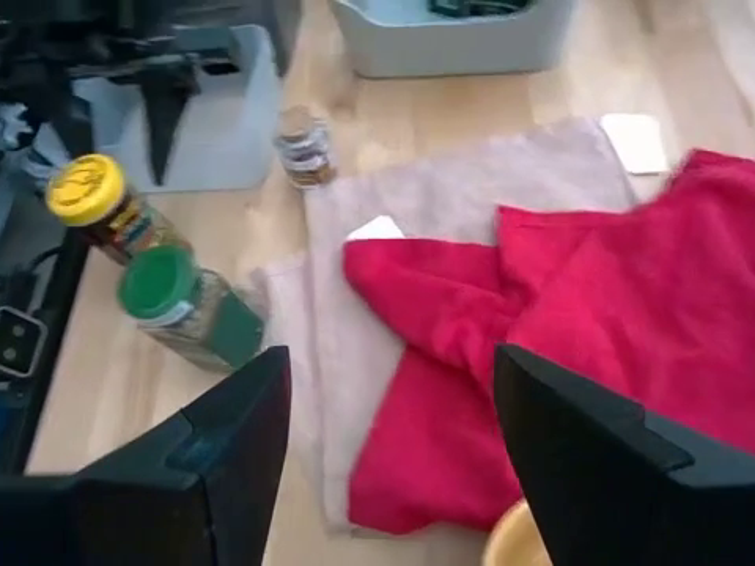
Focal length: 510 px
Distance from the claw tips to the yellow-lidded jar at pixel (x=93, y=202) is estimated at eleven inches.
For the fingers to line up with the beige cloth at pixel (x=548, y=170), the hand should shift five inches right.
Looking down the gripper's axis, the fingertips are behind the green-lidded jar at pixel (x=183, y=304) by six inches.
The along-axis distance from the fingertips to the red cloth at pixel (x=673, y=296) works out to seven inches.
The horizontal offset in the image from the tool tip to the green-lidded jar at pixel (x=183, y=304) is four inches left.
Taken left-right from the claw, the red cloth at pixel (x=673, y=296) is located seven inches right.
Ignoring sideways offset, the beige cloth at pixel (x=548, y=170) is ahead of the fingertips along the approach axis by eleven inches.
